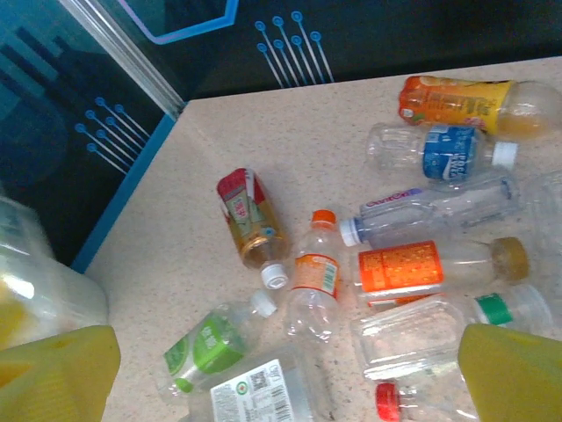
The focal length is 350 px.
To reach the blue-labelled bottle at (x=450, y=153), the orange juice bottle at (x=260, y=239) would have to move horizontally in the image, toward the right.
The orange juice bottle at (x=260, y=239) is the target; the vertical direction the blue-labelled bottle at (x=450, y=153) needs to travel in the image is down.
